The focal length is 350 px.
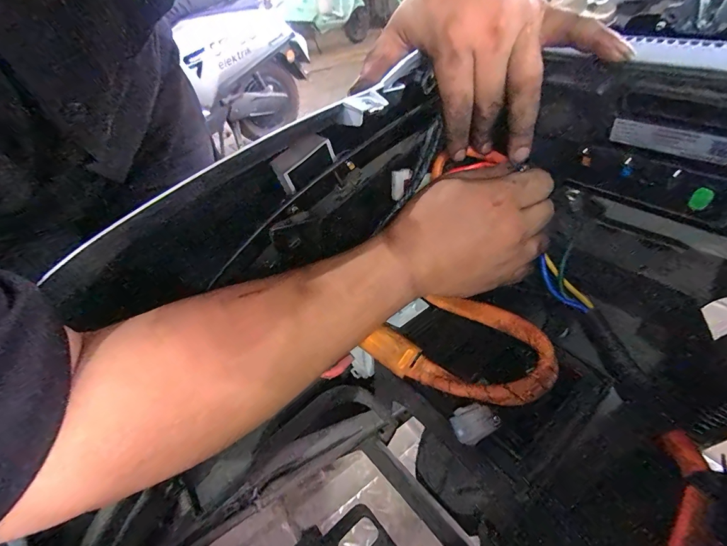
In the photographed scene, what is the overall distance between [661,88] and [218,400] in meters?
0.296

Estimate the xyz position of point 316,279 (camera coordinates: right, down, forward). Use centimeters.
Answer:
(-3.0, 0.4, 22.7)

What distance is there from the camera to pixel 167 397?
171 mm

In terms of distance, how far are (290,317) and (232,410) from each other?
5.9cm

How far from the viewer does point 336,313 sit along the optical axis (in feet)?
0.740

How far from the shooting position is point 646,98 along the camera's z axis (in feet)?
0.666

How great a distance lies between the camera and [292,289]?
0.221 m

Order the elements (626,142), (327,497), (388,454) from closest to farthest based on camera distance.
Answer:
1. (626,142)
2. (388,454)
3. (327,497)

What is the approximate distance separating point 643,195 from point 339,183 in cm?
22.3

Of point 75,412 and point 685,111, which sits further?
point 685,111

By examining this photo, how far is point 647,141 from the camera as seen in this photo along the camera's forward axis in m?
0.213

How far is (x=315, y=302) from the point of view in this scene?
22.0 cm

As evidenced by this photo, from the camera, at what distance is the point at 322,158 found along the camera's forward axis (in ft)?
0.915

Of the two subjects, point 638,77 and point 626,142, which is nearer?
point 638,77

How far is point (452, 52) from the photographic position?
221 mm

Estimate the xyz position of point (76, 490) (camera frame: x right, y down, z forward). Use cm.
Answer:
(-12.6, 9.5, 15.5)

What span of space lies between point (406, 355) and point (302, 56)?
2.204 meters

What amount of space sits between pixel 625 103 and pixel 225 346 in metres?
0.273

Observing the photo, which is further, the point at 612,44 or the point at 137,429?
the point at 612,44

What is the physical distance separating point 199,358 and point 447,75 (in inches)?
8.98

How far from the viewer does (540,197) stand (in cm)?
23.9

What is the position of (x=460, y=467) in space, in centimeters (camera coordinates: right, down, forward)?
(11.1, 22.2, 40.1)

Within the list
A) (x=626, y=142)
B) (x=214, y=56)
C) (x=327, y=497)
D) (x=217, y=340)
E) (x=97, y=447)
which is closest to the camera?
(x=97, y=447)
